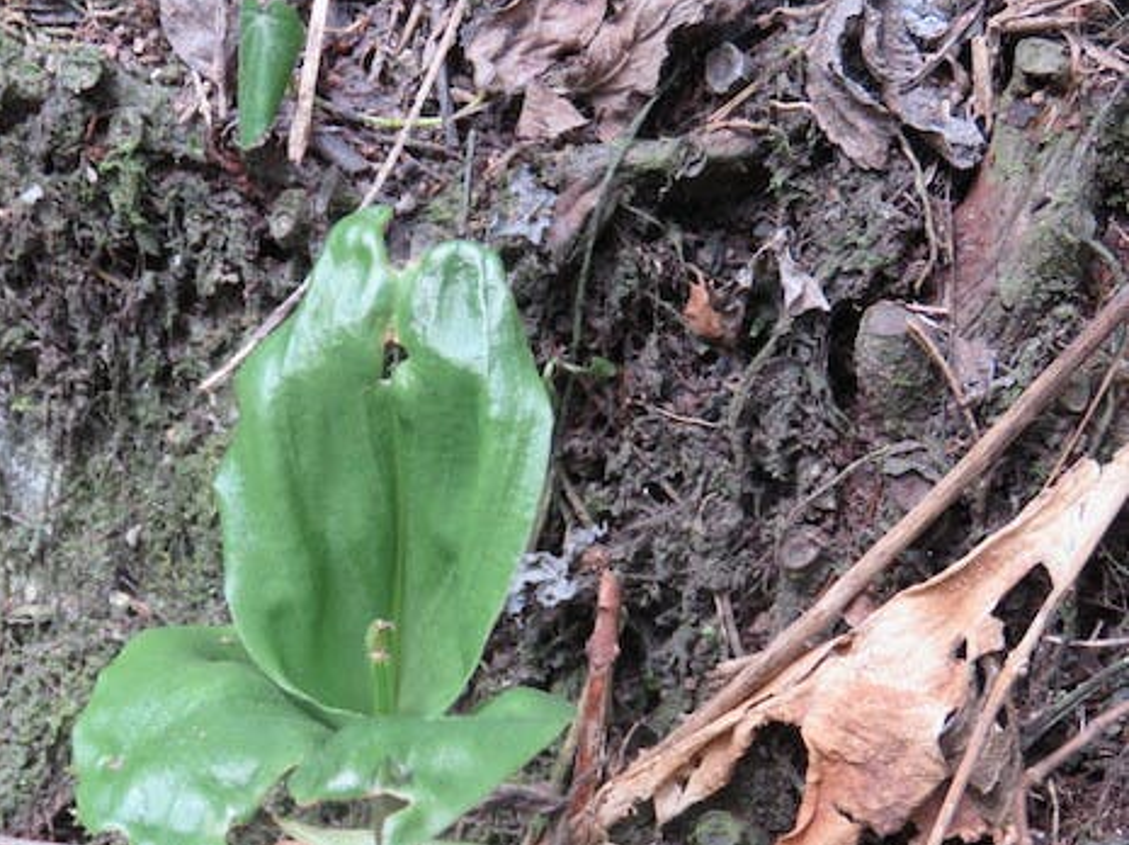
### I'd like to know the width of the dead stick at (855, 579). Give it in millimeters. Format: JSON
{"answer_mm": 5}

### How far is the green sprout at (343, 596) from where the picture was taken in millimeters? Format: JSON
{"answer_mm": 372}

